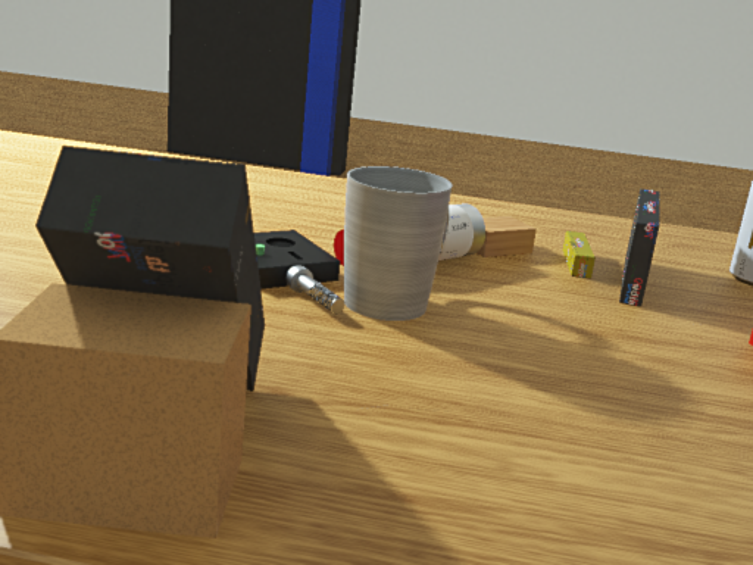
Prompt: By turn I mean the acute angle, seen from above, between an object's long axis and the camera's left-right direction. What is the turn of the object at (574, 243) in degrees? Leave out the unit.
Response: 84

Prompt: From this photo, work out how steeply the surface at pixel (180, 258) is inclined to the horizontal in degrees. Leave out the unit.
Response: 49

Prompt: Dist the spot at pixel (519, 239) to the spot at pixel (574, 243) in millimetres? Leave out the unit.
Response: 48

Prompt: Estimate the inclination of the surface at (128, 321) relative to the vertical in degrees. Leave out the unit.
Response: 90

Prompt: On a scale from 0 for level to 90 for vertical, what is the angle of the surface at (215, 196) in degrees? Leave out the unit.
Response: 41

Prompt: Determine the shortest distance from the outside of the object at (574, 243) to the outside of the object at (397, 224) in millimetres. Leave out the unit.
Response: 133

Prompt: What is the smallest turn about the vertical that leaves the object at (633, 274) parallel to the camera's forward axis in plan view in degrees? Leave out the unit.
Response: 15

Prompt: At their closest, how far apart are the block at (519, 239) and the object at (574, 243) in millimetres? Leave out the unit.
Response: 30

